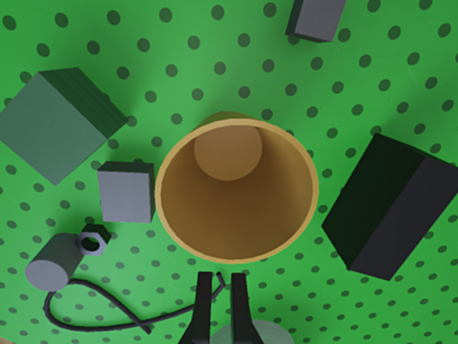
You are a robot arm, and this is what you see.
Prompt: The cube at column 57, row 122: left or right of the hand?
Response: Left

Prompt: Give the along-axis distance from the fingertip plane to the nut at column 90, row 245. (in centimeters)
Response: ~9.9cm

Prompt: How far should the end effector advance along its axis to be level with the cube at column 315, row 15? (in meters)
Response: ~0.084m

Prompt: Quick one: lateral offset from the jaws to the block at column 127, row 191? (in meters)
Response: Left: 0.075m

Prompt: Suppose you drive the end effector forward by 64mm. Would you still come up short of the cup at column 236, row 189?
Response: Yes

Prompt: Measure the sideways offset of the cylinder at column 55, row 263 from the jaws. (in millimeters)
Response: Left: 137mm

